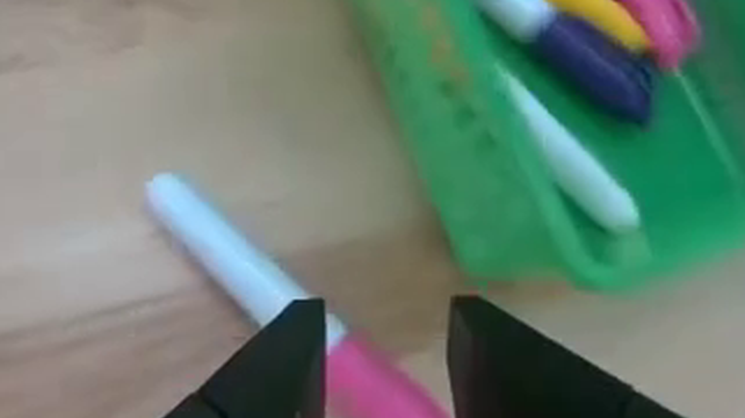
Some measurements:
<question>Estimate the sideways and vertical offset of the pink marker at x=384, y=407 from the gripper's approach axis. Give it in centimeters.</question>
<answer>Go 0.2 cm right and 3.7 cm down.</answer>
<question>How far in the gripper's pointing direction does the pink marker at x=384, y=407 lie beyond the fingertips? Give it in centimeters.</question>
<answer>Looks like 3.5 cm.</answer>
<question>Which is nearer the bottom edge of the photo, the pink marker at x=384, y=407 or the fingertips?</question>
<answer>The pink marker at x=384, y=407 is closer to the bottom edge than the fingertips.</answer>
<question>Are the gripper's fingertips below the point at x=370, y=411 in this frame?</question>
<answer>No.</answer>
